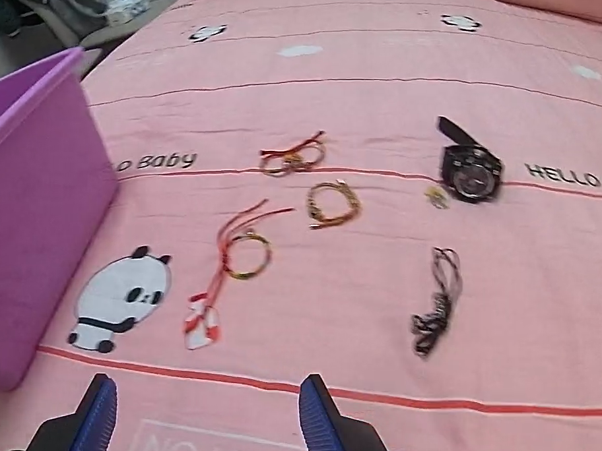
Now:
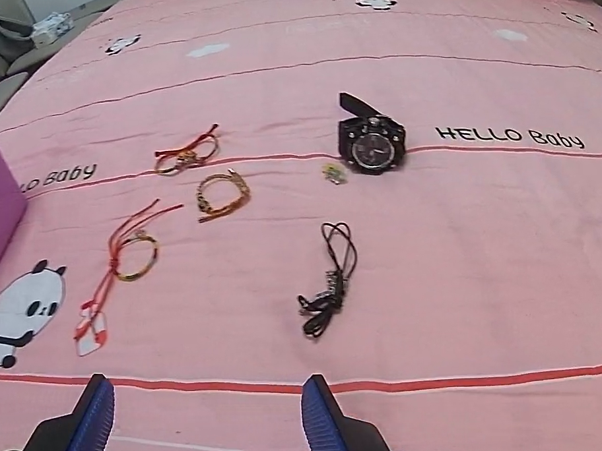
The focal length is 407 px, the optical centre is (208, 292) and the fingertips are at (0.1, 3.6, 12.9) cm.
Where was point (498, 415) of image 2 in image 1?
[565, 444]
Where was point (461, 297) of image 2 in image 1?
[545, 332]
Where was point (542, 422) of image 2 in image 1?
out of view
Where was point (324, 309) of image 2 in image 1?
[434, 329]
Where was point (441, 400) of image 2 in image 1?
[524, 425]
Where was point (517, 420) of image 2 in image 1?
[579, 450]
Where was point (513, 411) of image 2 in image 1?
[577, 441]
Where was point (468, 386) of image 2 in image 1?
[546, 414]
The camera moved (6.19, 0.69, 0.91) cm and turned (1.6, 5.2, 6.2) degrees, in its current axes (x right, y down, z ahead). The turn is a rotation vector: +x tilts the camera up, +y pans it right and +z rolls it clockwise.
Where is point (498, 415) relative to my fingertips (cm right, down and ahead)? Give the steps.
Same point in image 1: (565, 444)
Lens distortion: too large to triangulate
Estimated depth ≈ 18.7 cm
Right of the camera ≈ 17.2 cm
Down from the camera ≈ 7.3 cm
From the fingertips = (right, down, depth) − fingertips = (17.2, 7.3, 18.7) − (0.1, 3.6, 12.9) = (17.1, 3.7, 5.8) cm
Between the fingers? no
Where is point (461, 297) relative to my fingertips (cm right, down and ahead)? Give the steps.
Same point in image 1: (545, 332)
Lens distortion: too large to triangulate
Estimated depth ≈ 24.1 cm
Right of the camera ≈ 17.4 cm
Down from the camera ≈ 0.4 cm
From the fingertips = (right, down, depth) − fingertips = (17.4, 0.4, 24.1) − (0.1, 3.6, 12.9) = (17.3, -3.2, 11.2) cm
Between the fingers? no
